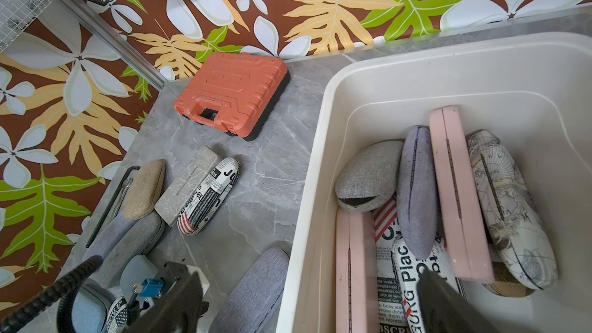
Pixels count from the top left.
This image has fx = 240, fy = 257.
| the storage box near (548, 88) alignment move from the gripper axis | 22 centimeters right / 4 centimeters up |
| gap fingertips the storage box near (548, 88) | 28 centimeters |
